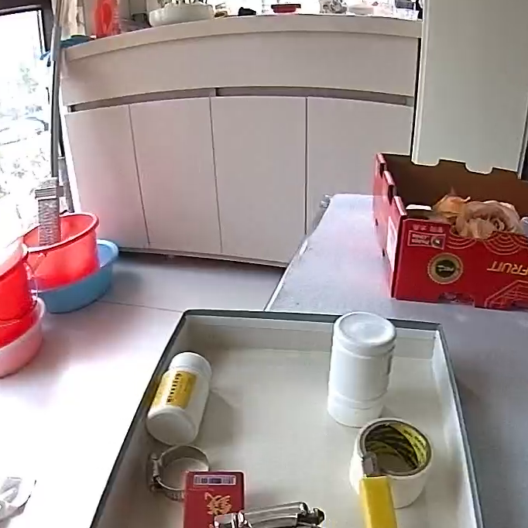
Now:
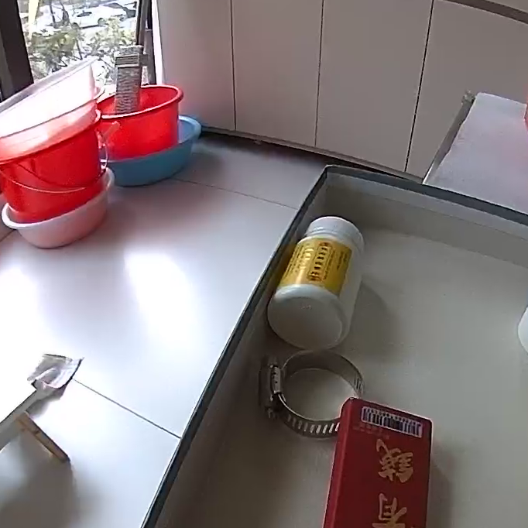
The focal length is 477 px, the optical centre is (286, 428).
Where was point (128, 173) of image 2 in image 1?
[57, 300]
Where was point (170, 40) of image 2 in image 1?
[82, 167]
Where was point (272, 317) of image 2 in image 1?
[149, 427]
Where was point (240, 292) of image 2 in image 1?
hidden
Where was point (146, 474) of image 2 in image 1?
out of view
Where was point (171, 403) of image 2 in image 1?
hidden
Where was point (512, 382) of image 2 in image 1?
[321, 441]
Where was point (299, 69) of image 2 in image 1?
[198, 183]
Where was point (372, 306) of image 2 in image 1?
[221, 408]
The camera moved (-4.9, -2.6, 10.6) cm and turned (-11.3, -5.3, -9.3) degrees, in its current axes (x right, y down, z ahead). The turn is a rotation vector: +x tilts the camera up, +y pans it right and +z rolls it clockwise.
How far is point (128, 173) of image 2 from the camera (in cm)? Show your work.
Match in image 1: (57, 300)
Lens distortion: too large to triangulate
Depth by eye ≈ 119.2 cm
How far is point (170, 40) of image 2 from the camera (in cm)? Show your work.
Match in image 1: (82, 167)
Lens distortion: too large to triangulate
Depth by eye ≈ 110.7 cm
